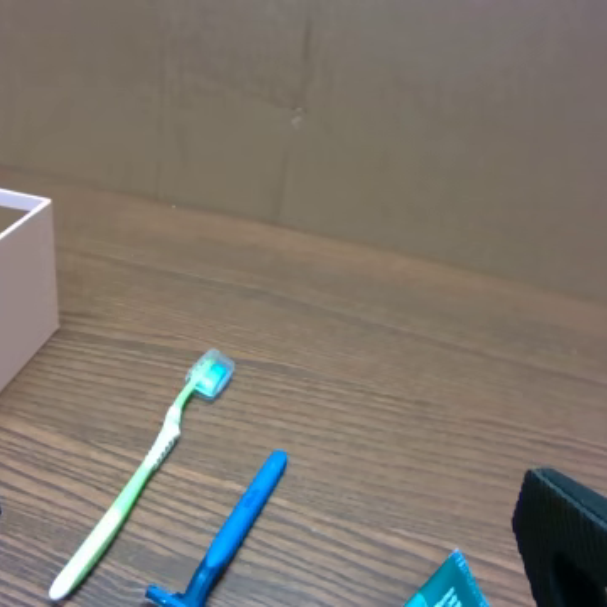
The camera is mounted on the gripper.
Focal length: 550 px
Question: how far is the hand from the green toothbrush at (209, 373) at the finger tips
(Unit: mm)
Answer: 284mm.

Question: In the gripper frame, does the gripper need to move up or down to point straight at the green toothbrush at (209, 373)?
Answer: Down.

